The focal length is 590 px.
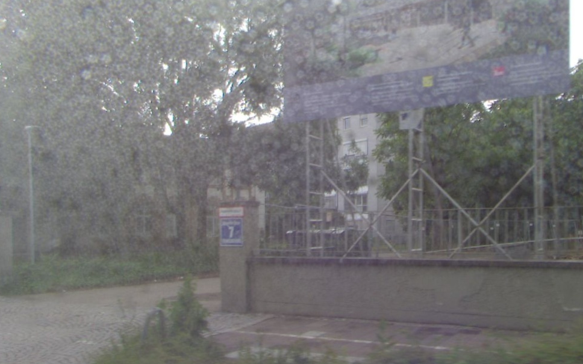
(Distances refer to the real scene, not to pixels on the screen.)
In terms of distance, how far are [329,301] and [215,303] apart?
3.23m

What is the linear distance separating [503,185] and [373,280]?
3409cm

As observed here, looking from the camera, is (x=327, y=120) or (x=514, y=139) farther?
(x=514, y=139)

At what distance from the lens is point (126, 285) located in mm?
16194

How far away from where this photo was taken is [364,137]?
71.4m

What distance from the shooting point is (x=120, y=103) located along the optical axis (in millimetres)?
21179

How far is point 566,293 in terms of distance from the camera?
7.88 meters

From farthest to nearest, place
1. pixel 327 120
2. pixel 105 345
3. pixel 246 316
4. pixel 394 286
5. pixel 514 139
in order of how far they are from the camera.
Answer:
pixel 514 139 > pixel 327 120 > pixel 246 316 > pixel 394 286 > pixel 105 345

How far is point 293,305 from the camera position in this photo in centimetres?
1026

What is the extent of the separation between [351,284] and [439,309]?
1.55m

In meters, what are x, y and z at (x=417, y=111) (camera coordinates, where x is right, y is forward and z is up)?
(2.11, 9.86, 1.12)

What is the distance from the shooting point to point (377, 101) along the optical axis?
1024 cm

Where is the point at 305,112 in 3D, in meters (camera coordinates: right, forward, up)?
(0.27, 11.02, 1.21)

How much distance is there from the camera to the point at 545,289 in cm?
802

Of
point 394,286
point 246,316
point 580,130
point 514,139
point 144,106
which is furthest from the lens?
point 514,139

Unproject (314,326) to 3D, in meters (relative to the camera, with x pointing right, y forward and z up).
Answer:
(0.36, 9.17, -2.20)

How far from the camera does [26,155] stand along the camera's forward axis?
928 inches

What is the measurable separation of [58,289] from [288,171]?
13.7 m

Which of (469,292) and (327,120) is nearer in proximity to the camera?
(469,292)

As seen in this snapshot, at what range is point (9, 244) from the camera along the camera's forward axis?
49.2 ft

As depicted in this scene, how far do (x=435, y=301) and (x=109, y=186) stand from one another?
2130 centimetres

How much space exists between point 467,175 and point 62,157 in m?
24.3

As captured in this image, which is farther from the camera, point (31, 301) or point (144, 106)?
point (144, 106)
